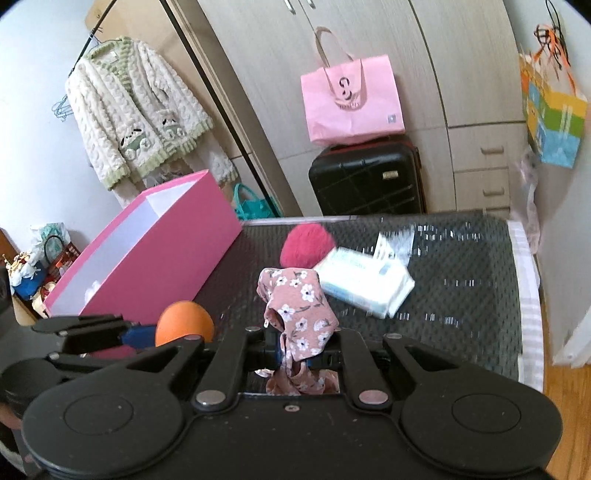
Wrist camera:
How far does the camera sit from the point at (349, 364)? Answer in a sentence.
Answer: It's roughly 0.072 m from the lens.
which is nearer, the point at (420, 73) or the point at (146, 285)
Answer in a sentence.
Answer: I'd say the point at (146, 285).
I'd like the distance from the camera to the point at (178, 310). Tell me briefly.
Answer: Looks like 0.181 m.
